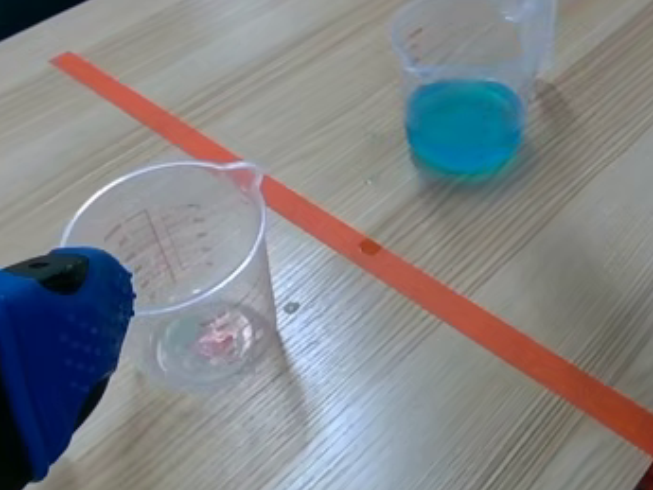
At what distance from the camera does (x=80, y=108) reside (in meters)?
0.566

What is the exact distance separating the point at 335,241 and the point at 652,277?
178 mm

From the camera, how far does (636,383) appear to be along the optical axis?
1.157 feet

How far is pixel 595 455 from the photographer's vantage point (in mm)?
329

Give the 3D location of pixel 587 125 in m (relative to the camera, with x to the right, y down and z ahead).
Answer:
(0.176, -0.080, 0.492)

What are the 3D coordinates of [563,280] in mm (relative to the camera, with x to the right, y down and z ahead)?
(129, 20, 401)

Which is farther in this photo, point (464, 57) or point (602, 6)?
point (602, 6)

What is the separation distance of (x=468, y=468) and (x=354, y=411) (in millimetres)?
61

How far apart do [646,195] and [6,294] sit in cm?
42.3

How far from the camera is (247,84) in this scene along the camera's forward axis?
0.567m

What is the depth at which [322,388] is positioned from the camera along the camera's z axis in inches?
14.57

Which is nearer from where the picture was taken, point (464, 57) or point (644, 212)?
point (644, 212)

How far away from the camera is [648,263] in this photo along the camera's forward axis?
40.3 cm

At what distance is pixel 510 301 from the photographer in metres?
0.395

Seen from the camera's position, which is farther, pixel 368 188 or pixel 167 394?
pixel 368 188

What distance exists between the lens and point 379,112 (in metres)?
0.525

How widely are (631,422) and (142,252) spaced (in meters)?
0.252

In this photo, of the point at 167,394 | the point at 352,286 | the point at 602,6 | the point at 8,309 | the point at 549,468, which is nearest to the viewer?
the point at 8,309

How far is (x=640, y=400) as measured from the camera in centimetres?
34.6

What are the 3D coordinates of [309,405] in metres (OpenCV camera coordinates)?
(-0.008, 0.079, 0.365)

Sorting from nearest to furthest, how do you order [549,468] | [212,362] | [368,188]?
[549,468] < [212,362] < [368,188]

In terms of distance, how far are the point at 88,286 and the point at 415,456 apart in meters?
0.265

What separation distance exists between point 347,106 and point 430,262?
162 mm
